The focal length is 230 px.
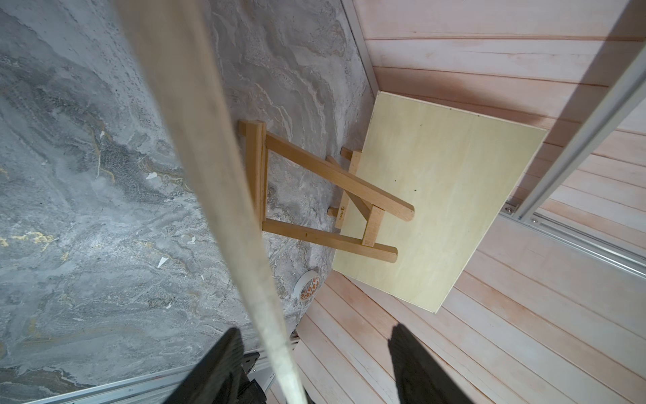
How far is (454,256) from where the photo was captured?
19.82 inches

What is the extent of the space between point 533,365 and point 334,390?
0.554 meters

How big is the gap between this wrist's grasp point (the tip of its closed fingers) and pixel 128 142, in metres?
0.294

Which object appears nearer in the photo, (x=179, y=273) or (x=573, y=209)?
(x=179, y=273)

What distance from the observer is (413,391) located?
0.076 m

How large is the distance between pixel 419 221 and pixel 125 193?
20.31 inches

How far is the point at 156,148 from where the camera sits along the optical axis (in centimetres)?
27.8

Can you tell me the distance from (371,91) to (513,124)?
0.905ft

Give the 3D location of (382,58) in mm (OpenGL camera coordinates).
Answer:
(137, 290, -473)

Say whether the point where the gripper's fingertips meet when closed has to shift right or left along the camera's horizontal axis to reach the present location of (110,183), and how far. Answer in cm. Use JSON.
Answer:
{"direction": "left", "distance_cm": 23.9}

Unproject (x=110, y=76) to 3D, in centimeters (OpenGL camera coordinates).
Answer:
(-20.6, 12.2, -22.6)

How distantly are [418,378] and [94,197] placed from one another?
1.132 feet

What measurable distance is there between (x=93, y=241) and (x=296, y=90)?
341 millimetres

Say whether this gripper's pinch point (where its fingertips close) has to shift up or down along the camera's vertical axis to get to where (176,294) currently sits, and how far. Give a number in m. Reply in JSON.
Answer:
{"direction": "down", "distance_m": 0.089}

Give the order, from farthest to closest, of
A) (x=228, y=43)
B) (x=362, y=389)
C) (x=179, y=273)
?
(x=362, y=389) → (x=179, y=273) → (x=228, y=43)

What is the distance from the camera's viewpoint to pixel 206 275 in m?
0.414

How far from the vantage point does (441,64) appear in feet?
1.341

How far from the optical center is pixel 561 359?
1.759 ft

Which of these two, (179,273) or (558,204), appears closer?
(179,273)

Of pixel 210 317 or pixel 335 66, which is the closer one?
pixel 335 66

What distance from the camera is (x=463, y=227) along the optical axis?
472 millimetres

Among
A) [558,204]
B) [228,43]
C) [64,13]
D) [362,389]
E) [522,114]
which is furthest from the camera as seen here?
[362,389]

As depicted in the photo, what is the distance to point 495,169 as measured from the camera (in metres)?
0.414

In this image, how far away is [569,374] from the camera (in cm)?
52.5

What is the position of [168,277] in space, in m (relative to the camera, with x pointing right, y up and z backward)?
(-0.238, -0.107, -0.363)

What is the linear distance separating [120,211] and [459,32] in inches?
20.81

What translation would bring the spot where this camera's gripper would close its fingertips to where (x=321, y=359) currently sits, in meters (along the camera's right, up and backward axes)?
(0.015, -0.453, -0.700)
